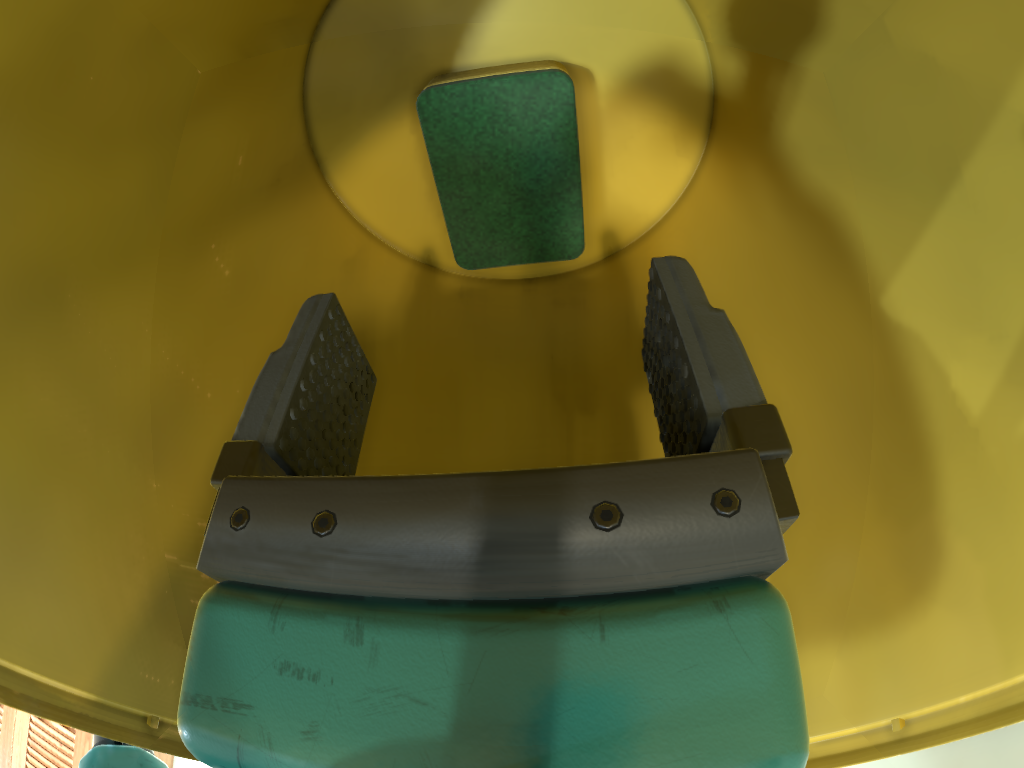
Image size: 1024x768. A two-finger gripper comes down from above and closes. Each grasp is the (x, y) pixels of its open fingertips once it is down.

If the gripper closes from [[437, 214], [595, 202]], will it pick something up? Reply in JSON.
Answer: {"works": true}

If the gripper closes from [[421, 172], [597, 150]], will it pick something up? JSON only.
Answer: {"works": true}

